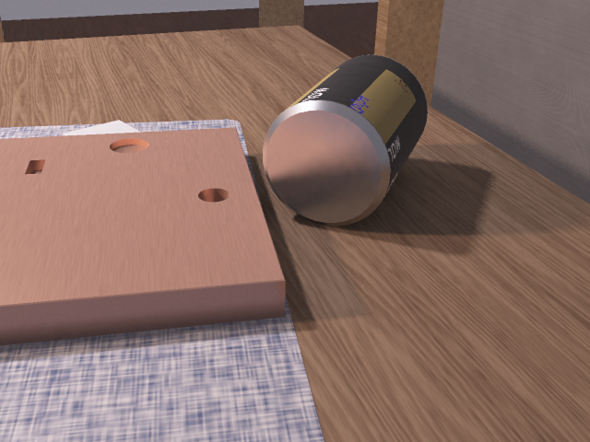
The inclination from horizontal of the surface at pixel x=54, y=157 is 0 degrees.
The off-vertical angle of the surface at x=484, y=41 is 0 degrees.
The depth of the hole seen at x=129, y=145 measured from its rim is 0.4 cm.
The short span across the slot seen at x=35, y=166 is 0.9 cm.
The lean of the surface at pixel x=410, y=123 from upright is 17 degrees.
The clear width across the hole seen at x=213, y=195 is 1.7 cm.
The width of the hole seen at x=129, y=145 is 2.5 cm.
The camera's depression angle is 29 degrees.
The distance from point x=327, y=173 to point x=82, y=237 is 13.1 cm.
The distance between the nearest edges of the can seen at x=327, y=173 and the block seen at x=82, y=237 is 0.8 cm.
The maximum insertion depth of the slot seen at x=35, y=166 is 0.7 cm.
